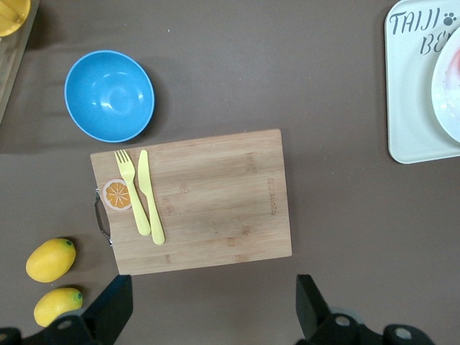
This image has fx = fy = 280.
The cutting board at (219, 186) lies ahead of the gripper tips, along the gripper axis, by 32.7 cm.
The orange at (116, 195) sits 37.7 cm from the gripper's fingertips.
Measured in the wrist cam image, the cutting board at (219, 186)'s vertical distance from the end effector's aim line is 1.5 cm up.
